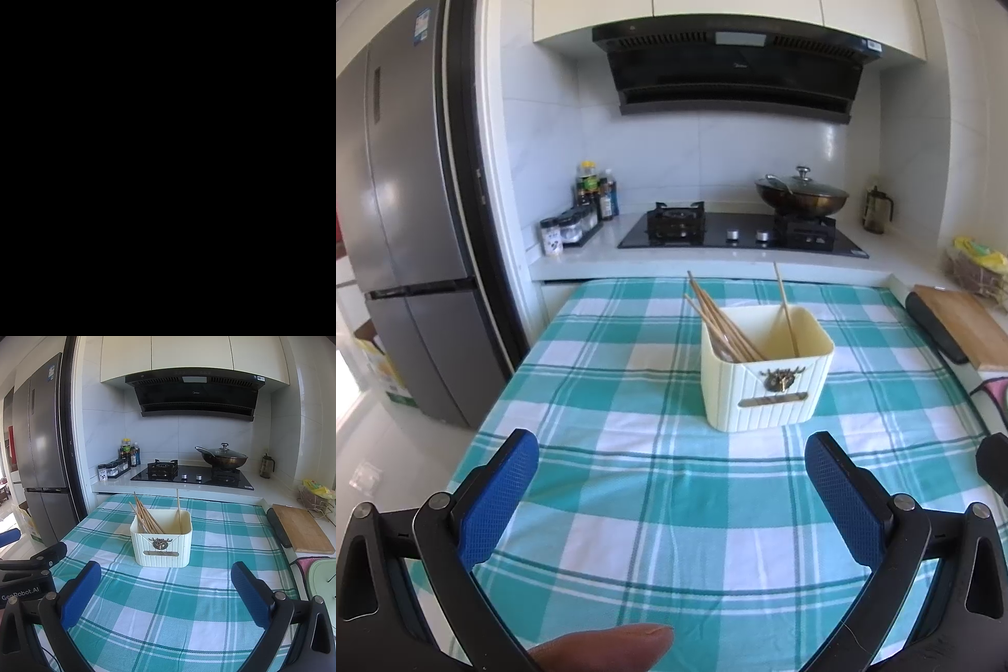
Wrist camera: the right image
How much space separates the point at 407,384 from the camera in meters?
1.226

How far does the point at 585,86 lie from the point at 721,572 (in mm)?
1531

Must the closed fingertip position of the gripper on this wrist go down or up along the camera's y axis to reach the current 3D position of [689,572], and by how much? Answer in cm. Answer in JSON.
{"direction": "down", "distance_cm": 21.0}

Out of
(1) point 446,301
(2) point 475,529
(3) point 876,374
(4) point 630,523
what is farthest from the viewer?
(1) point 446,301

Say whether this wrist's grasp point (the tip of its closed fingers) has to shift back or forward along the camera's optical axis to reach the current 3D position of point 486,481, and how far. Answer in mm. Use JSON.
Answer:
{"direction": "back", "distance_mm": 55}

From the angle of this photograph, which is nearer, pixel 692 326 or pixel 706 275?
pixel 692 326

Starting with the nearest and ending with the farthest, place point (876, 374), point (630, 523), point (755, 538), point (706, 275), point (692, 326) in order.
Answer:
point (755, 538), point (630, 523), point (876, 374), point (692, 326), point (706, 275)

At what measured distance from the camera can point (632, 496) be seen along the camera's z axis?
1.140ft

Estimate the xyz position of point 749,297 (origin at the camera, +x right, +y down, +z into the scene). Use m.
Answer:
(0.180, -0.090, 0.728)

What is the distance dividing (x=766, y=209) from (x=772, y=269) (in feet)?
1.935

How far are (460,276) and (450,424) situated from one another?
98.1 cm

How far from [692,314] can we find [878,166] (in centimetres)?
114.2

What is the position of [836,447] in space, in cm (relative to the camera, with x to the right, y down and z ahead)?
(5.5, 3.7, 9.2)

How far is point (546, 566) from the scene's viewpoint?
0.266m

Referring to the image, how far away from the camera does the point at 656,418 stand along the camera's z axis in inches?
17.79

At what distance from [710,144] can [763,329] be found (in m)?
0.991

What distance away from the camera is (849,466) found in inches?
3.21

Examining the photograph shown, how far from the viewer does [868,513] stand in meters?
0.062

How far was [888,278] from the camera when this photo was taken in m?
0.734

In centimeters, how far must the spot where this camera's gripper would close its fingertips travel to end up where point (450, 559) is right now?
9.9

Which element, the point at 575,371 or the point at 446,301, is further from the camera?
the point at 446,301

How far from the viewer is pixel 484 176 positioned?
0.635 meters

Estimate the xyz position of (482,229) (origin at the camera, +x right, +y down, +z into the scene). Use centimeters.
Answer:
(-50.9, -28.9, 71.4)

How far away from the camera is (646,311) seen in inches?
27.73

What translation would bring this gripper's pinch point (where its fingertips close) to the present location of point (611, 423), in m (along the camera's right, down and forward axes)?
(-0.086, 0.090, 0.317)

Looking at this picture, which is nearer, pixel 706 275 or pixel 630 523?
pixel 630 523

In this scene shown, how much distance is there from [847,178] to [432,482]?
2.278 m
